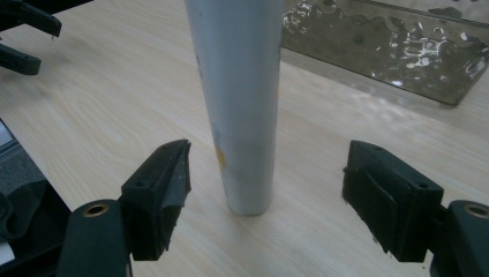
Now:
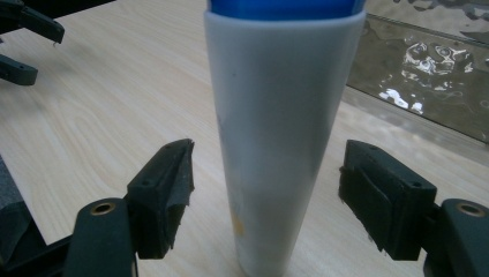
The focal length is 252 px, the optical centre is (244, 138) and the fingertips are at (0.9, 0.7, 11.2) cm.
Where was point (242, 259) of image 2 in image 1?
[230, 199]
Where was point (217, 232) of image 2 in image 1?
[209, 184]
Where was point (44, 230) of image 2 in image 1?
[60, 190]
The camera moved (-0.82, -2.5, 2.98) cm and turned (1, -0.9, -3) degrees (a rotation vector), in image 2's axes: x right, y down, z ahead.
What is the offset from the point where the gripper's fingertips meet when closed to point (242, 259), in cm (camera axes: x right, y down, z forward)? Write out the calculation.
In image 1: (230, 199)
Lens distortion: small
Corrected for the turn = (230, 199) rotated by (-1, 0.9, 3) degrees = (231, 203)
Disparity in y = 203 - 259 = -56 px
Pixels from centre = 203 - 138 = 65 px
Depth = (focal length * move down - pixels from centre * move ahead) / disparity = (252 * (-2.5) - 65 * 2.98) / (-56) = (-630 - 193.7) / (-56) = -823.7 / (-56) = 14.7 cm
Right of the camera = (x - centre x) * depth / focal length = (242 - 244) * 14.7 / 252 = -0.1 cm
Down from the camera = (y - centre y) * depth / focal length = (259 - 138) * 14.7 / 252 = 7.1 cm
From the fingertips = (right, down, depth) - fingertips = (-0.1, 7.1, 14.7) - (0.9, 0.7, 11.2) = (-1.0, 6.4, 3.5) cm
Is that point where the fingertips would close? no
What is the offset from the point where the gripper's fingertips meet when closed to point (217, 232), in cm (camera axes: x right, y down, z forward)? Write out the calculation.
In image 1: (209, 184)
Lens distortion: small
Corrected for the turn = (209, 184) rotated by (-1, 0.9, 3) degrees = (210, 187)
Disparity in y = 187 - 232 = -45 px
Pixels from centre = 187 - 138 = 49 px
Depth = (focal length * move down - pixels from centre * move ahead) / disparity = (252 * (-2.5) - 49 * 2.98) / (-45) = (-630 - 146.02) / (-45) = -776.02 / (-45) = 17.2 cm
Right of the camera = (x - centre x) * depth / focal length = (217 - 244) * 17.2 / 252 = -1.8 cm
Down from the camera = (y - centre y) * depth / focal length = (232 - 138) * 17.2 / 252 = 6.4 cm
From the fingertips = (right, down, depth) - fingertips = (-1.8, 6.4, 17.2) - (0.9, 0.7, 11.2) = (-2.7, 5.7, 6.0) cm
Is that point where the fingertips would close? no
